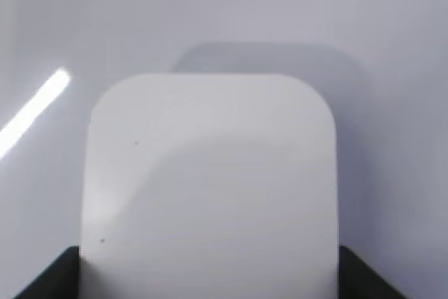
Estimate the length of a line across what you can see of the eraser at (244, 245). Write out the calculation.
Actual span ≈ 6.1 cm
Edges: (80, 244), (338, 246)
Span in pixels = sqrt((338 - 80)^2 + (246 - 244)^2) = 258 px
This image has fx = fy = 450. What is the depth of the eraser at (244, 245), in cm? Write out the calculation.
Depth = focal length * actual span / span in pixels = 450 * 6.1 / 258 = 10.6 cm
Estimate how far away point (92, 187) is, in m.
0.11
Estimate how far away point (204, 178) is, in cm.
10.6
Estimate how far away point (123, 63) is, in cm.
13.4
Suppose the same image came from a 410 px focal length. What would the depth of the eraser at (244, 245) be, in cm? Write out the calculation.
Depth = focal length * actual span / span in pixels = 410 * 6.1 / 258 = 9.7 cm
